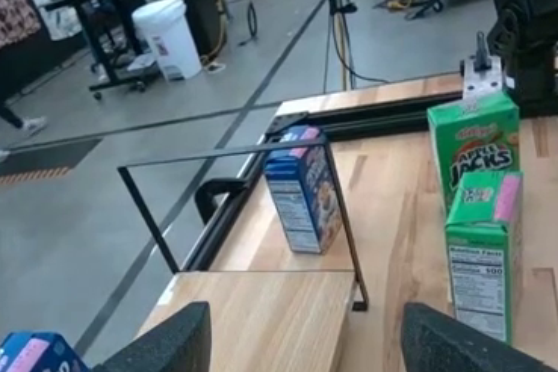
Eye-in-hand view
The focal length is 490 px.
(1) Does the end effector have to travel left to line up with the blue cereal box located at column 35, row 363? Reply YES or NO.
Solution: YES
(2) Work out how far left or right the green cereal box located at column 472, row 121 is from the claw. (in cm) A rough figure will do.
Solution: Roughly 18 centimeters to the right.
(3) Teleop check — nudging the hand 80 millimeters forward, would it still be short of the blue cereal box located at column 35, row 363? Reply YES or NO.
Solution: YES
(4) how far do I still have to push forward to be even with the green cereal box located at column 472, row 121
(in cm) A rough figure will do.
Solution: I'd say 35 centimeters.
